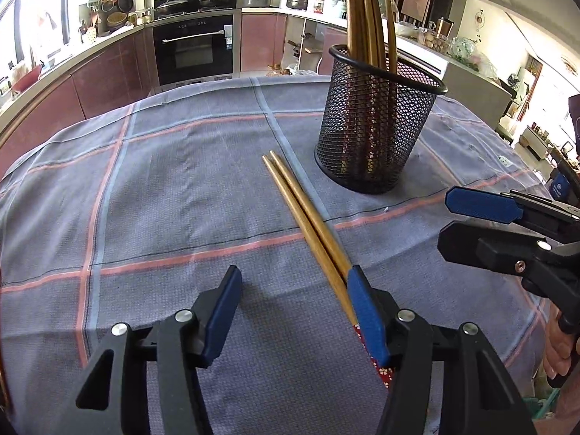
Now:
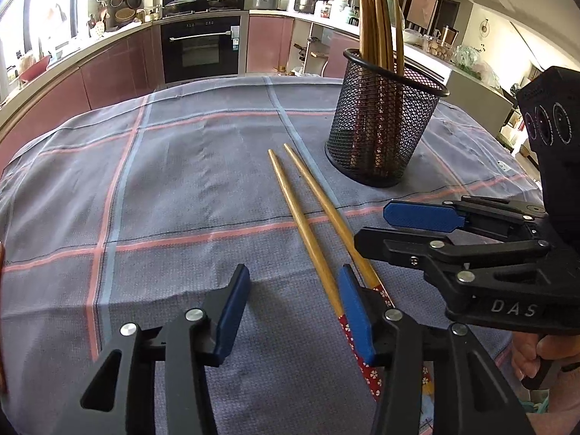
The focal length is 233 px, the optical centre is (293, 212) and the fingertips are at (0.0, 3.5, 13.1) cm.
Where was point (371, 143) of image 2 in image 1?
[363, 147]
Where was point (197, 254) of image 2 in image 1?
[179, 276]
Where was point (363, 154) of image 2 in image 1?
[354, 159]
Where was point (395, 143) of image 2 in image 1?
[388, 145]
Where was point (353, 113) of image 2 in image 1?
[341, 115]
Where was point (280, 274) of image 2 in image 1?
[264, 296]
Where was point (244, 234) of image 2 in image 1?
[226, 254]
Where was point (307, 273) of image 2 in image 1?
[293, 294]
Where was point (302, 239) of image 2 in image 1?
[288, 257]
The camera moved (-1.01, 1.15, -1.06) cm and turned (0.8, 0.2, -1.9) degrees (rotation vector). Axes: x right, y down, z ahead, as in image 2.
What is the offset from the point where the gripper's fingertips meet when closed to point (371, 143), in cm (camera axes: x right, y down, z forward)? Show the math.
Match in image 1: (363, 147)
Lens distortion: too large to triangulate
Depth by eye ≈ 16.5 cm
Right of the camera ≈ 6.0 cm
Down from the camera ≈ -5.3 cm
From the fingertips = (right, down, depth) − fingertips = (6.0, -5.3, 16.5) − (0.0, 3.5, 13.1) = (6.0, -8.8, 3.4) cm
Between the fingers? no
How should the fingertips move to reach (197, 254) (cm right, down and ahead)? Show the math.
Match in image 1: (179, 276)
Lens distortion: too large to triangulate
Depth by eye ≈ 12.8 cm
Right of the camera ≈ -5.7 cm
Down from the camera ≈ 2.5 cm
From the fingertips = (right, down, depth) − fingertips = (-5.7, 2.5, 12.8) − (0.0, 3.5, 13.1) = (-5.7, -1.0, -0.3) cm
Between the fingers? no
